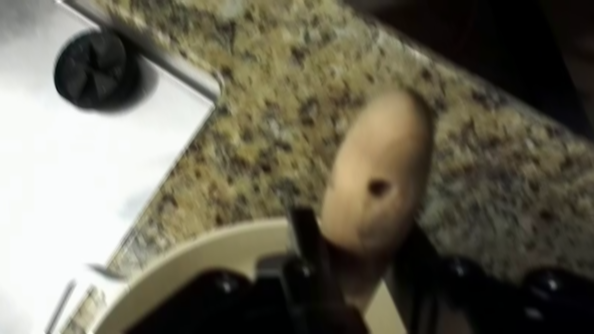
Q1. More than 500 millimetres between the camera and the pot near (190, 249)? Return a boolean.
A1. False

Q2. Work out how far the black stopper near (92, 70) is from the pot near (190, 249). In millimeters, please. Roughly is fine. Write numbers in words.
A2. Three hundred fifty millimetres

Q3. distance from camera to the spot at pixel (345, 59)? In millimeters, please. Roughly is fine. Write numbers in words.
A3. Three hundred seventy-seven millimetres

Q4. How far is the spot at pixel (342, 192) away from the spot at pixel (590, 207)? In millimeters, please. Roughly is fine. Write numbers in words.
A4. Two hundred sixty-three millimetres

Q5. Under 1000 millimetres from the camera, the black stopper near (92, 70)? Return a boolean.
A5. True

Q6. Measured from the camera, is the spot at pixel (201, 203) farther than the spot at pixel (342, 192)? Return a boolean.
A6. True

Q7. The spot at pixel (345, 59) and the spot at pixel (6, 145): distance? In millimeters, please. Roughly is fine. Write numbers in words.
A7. Four hundred two millimetres

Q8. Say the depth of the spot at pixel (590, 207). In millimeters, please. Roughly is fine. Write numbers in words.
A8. Three hundred forty-seven millimetres

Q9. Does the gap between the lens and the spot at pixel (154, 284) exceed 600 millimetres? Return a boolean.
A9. False

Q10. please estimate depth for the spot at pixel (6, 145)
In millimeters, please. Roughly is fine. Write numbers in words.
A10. Five hundred seventy-seven millimetres

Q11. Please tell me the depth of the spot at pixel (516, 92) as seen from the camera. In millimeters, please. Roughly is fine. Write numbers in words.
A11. One thousand one hundred fifty-seven millimetres

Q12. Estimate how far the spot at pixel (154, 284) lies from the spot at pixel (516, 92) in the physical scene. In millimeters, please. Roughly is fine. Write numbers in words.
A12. One thousand forty-four millimetres

